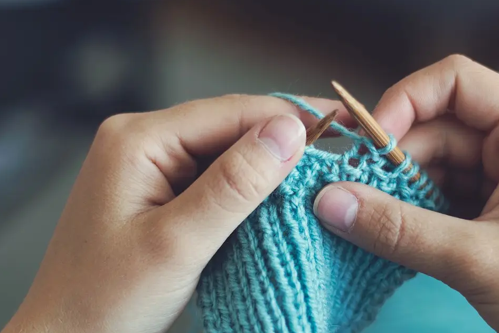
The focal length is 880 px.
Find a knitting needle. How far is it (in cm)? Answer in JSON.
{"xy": [370, 126], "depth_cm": 31.0}
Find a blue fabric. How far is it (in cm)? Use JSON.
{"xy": [301, 266], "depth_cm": 32.1}
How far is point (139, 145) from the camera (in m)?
0.320
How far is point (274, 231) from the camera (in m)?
0.317
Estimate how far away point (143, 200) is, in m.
0.316
